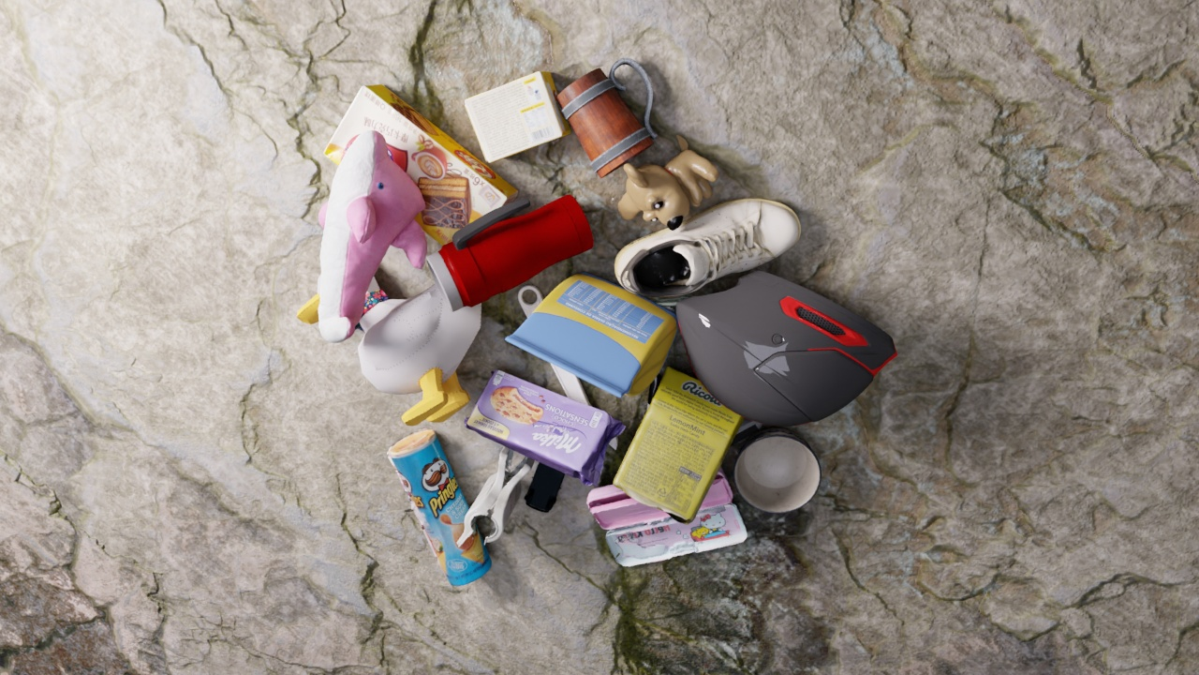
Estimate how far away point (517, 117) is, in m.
1.050
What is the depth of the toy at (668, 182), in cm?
106.8
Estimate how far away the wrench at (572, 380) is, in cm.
120.1
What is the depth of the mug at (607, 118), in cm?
106.0
